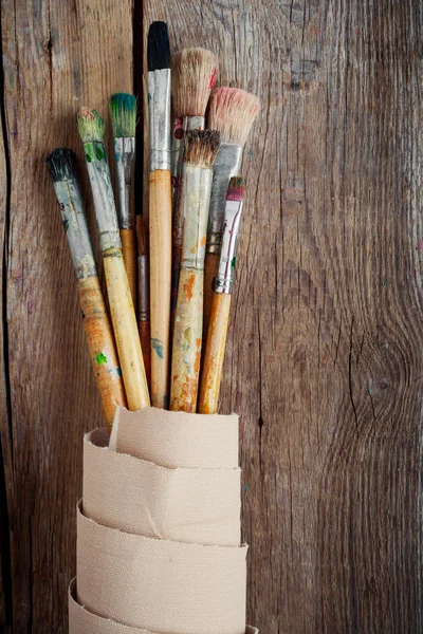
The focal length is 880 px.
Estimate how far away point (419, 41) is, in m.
0.497
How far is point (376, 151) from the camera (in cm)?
49.8
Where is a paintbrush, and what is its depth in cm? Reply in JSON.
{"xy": [160, 206], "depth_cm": 45.7}
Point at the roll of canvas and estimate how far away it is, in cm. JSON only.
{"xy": [100, 623], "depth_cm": 42.4}
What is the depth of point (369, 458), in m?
0.498
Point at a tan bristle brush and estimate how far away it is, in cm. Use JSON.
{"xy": [114, 260], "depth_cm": 45.9}
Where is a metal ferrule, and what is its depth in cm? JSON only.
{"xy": [220, 191], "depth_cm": 47.8}
